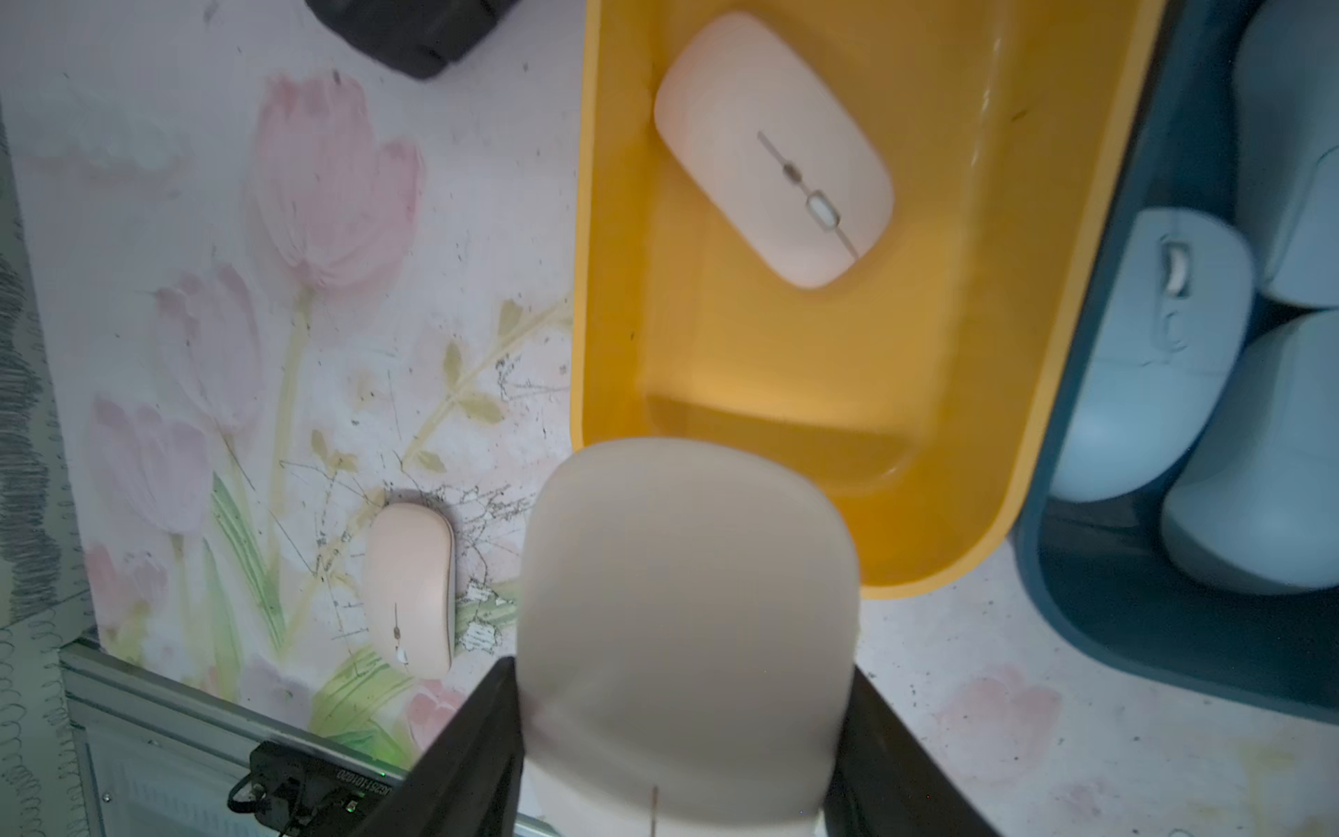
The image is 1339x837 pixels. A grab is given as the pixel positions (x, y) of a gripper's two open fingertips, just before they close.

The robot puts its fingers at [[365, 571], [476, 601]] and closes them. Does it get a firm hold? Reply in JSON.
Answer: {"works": true}

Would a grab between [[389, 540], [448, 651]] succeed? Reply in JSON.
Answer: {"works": false, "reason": "too_narrow"}

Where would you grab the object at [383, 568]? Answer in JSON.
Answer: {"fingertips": [[359, 538], [483, 576]]}

